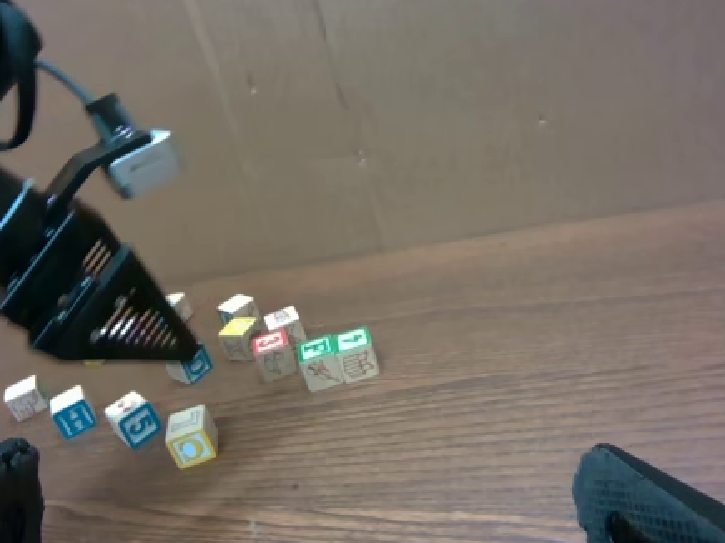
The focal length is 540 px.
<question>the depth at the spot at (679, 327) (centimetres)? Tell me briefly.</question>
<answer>From the viewpoint of this photo, the spot at (679, 327) is 39.5 centimetres away.</answer>
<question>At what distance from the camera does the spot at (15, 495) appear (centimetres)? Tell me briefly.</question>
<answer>Along the camera's viewing axis, the spot at (15, 495) is 7.9 centimetres out.</answer>
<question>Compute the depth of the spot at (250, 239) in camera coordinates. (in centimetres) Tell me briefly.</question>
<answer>Measured from the camera, the spot at (250, 239) is 69.7 centimetres away.</answer>
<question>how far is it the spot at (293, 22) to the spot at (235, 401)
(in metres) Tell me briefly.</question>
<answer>The distance from the spot at (293, 22) to the spot at (235, 401) is 0.389 metres.</answer>
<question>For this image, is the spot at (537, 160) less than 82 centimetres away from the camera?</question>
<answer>yes</answer>
